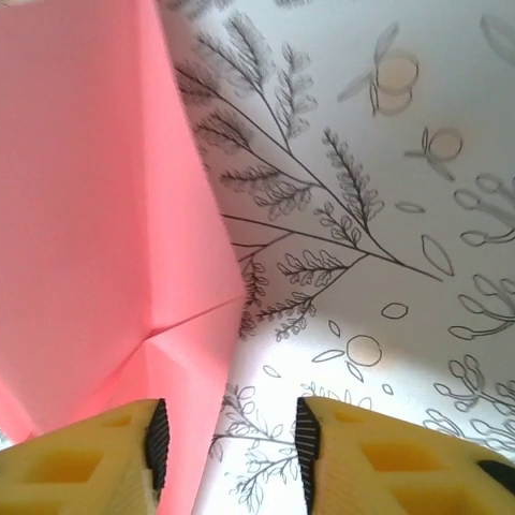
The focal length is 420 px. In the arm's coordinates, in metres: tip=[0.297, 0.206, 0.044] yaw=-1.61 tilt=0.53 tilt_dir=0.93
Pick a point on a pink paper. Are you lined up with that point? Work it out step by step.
Pink paper: pixel (46, 193)
Where the gripper would land: (280, 363)
Gap right in the image ~ -0.049 m
Gap up in the image ~ 0.050 m
Image right, in the arm's axes = (cos(yaw), sin(yaw)) = (cos(-1.61), sin(-1.61)) = (-0.039, -0.999)
Image up, in the arm's axes = (-sin(yaw), cos(yaw)) = (0.999, -0.039)
Move = gap right * image right + gap up * image up = -0.049 * (-0.039, -0.999) + 0.050 * (0.999, -0.039) = (0.052, 0.047) m
New position = tip + move = (0.297, 0.206) + (0.052, 0.047) = (0.349, 0.253) m
Distance to move = sqrt(0.052**2 + 0.047**2) = 0.070 m
Lined up (within 0.02 m)? 0.070 >= 0.02, so no
